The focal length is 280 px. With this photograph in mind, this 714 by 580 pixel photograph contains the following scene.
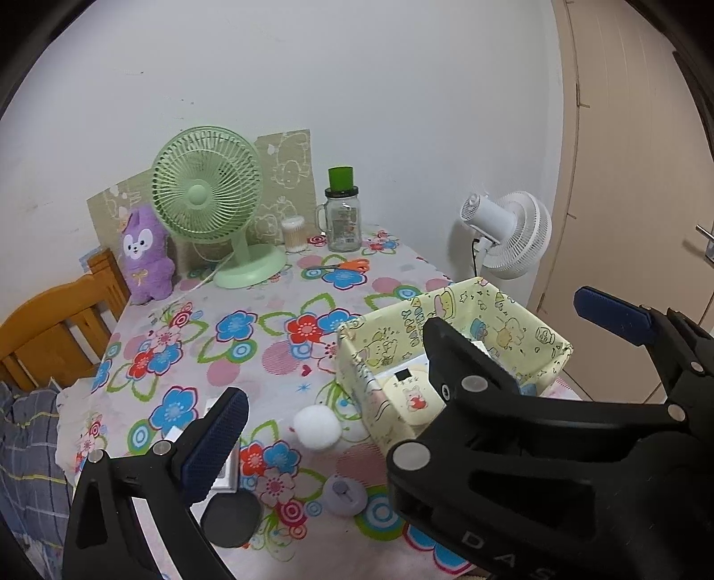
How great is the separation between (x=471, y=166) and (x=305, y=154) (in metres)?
0.530

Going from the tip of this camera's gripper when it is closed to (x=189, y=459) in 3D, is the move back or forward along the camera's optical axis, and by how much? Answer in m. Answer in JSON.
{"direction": "back", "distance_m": 0.066}

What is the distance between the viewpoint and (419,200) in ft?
2.486

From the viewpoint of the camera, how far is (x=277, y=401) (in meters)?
0.307

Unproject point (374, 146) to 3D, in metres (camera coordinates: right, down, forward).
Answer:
(0.036, -0.428, 0.616)

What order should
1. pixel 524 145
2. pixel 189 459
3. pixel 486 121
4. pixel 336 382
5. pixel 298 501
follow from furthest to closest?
pixel 524 145 > pixel 486 121 > pixel 336 382 > pixel 298 501 > pixel 189 459

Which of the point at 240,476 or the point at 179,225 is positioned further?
the point at 179,225

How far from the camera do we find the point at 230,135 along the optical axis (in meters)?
0.325

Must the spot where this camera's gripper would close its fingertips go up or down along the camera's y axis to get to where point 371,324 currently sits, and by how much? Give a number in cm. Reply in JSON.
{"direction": "up", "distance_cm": 2.2}

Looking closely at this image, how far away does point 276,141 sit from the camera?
52.6 centimetres

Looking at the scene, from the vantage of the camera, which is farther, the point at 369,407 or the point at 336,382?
the point at 336,382

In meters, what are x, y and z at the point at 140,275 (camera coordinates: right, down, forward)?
(-0.481, -0.080, 0.456)

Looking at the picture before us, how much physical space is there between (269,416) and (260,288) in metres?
0.286

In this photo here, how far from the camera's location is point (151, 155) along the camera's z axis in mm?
410

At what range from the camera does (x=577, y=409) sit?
4.9 centimetres

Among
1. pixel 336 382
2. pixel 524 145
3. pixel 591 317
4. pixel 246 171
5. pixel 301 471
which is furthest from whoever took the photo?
pixel 524 145

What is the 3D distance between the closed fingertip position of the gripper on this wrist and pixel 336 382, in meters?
0.188

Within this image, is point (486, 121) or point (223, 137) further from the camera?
point (486, 121)

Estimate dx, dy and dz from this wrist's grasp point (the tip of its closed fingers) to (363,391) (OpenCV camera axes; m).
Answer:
(0.003, 0.032, 0.094)

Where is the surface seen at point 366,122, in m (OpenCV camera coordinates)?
(0.015, -0.474, 0.571)

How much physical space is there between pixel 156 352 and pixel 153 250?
9.63 inches

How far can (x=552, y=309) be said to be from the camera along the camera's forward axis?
3.673 ft

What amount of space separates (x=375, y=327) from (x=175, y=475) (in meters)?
0.230

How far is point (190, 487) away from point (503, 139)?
1076 mm

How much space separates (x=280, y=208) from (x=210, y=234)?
0.248 m

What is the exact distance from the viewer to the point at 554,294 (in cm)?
108.9

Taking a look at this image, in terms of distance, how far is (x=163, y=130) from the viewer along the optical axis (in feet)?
1.282
